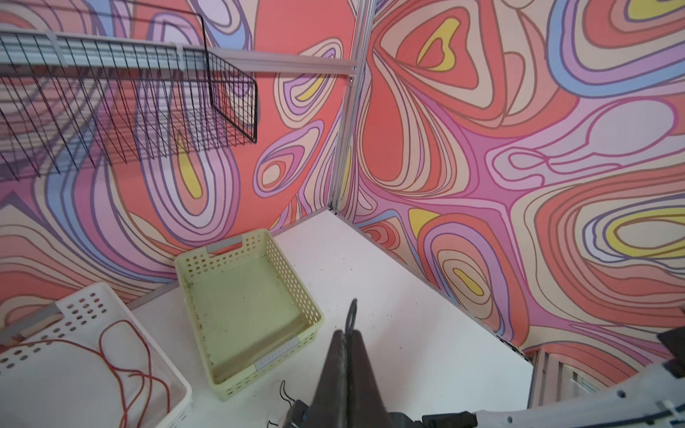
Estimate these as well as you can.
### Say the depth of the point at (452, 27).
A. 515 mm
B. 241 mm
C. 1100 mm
A.

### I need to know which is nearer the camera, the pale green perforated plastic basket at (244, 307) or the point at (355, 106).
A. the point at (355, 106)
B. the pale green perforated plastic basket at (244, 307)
B.

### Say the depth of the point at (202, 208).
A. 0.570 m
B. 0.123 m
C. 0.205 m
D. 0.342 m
A.

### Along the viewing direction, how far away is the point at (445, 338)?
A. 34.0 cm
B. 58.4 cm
B.

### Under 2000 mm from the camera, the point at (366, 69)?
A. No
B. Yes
B.

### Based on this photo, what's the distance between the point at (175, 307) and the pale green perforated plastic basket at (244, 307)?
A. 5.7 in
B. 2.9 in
A.

